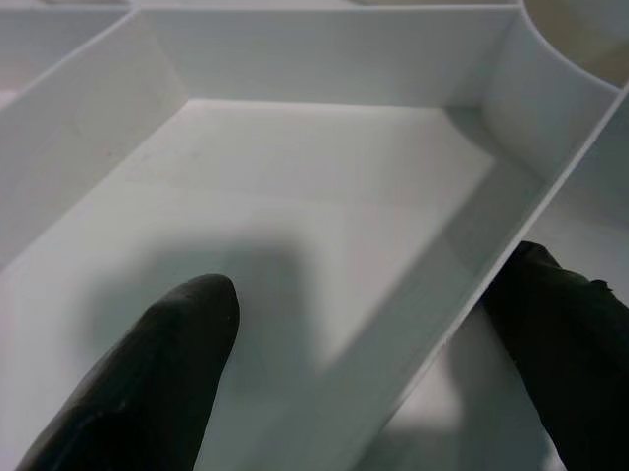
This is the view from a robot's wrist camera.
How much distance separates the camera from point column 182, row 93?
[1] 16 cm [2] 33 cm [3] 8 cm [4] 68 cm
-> [1]
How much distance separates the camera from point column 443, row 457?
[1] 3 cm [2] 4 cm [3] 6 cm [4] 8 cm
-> [4]
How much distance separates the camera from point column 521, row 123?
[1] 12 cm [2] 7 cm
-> [1]
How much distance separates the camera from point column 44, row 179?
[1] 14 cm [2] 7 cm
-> [1]
